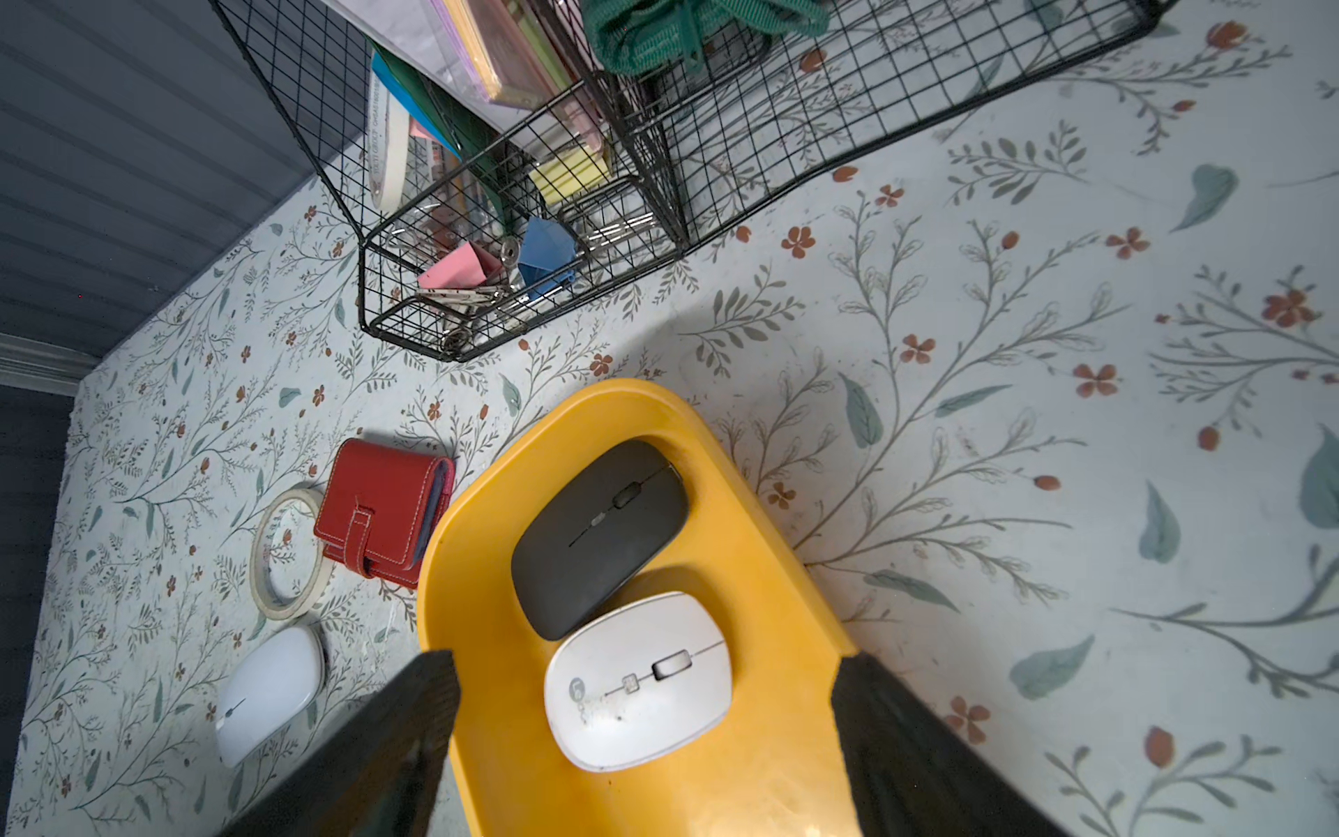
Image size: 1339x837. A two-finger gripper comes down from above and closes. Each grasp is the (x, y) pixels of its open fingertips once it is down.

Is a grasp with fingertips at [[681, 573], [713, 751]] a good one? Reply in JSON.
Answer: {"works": true}

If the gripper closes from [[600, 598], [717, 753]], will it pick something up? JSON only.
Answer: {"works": false, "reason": "blocked"}

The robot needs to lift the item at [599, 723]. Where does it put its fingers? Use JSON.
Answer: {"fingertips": [[604, 597], [674, 771]]}

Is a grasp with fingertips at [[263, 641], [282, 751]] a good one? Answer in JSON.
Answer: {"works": true}

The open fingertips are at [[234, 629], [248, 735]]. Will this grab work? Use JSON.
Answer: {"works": false, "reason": "finger_hits_object"}

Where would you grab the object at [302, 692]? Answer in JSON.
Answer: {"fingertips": [[261, 635], [278, 766]]}

